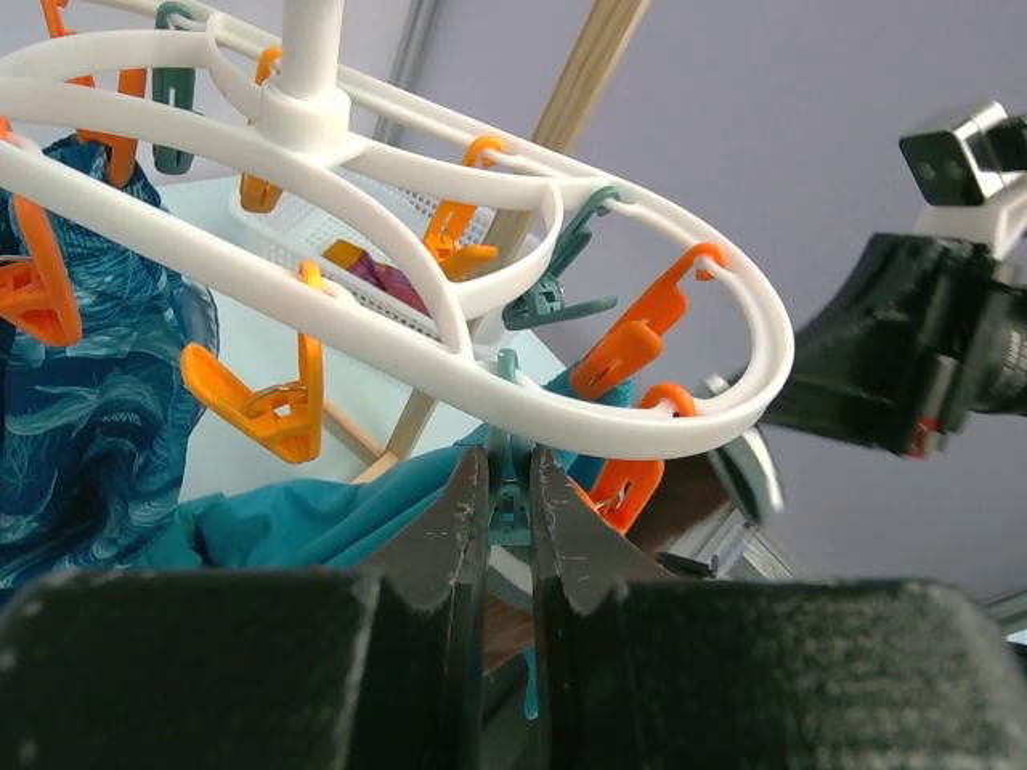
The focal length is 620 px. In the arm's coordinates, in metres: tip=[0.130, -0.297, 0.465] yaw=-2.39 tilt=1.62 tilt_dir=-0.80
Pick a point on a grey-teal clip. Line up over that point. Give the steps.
Grey-teal clip: at (511, 490)
Going straight down, the gripper lands at: (495, 465)
Error right in the image ≈ 0.002 m
Error up in the image ≈ -0.008 m
Image right, in the arm's axes = (cos(yaw), sin(yaw)) = (cos(-2.39), sin(-2.39)) = (-0.731, -0.683)
Image up, in the arm's axes = (-sin(yaw), cos(yaw)) = (0.683, -0.731)
Move = error right · image right + error up · image up = 0.002 · (-0.731, -0.683) + (-0.008) · (0.683, -0.731) = (-0.007, 0.004) m
New position = tip + move = (0.130, -0.297) + (-0.007, 0.004) = (0.123, -0.293) m
Length of the move = √((-0.007)² + 0.004²) = 0.008 m
Lined up before the move (within 0.02 m)? 0.008 < 0.02, so yes
